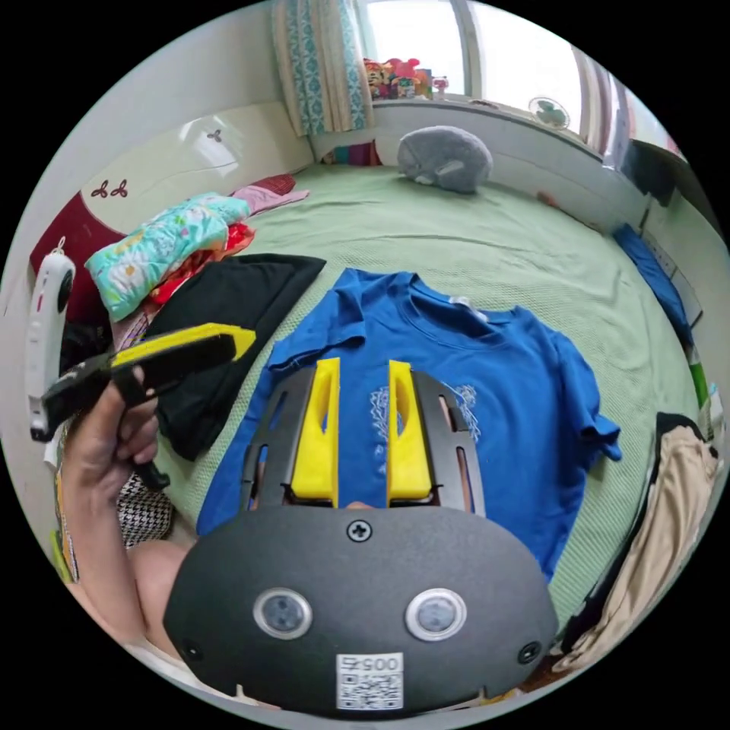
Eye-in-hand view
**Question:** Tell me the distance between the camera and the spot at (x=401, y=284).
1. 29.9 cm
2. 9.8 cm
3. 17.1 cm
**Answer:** 1

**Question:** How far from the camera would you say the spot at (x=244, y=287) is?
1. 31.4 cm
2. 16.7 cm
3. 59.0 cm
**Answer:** 1

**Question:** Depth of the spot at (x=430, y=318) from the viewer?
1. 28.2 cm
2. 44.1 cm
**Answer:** 1

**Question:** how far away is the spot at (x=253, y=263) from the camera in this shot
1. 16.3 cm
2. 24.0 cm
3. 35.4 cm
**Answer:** 3

